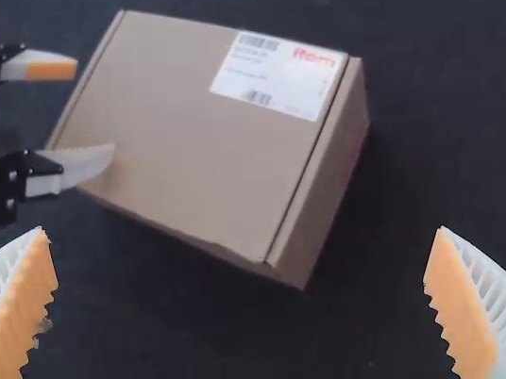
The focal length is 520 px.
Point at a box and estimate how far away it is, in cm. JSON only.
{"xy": [210, 135], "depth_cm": 28.7}
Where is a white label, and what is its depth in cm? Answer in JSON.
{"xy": [274, 72], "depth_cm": 29.0}
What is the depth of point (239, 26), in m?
0.430
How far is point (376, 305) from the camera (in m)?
0.314
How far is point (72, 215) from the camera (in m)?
0.408
